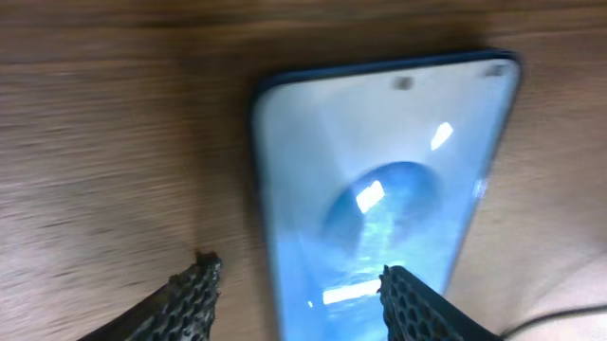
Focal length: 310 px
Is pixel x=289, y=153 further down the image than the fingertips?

no

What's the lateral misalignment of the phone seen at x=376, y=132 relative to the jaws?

right: 0.7 inches

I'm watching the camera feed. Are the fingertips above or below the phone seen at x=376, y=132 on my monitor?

below

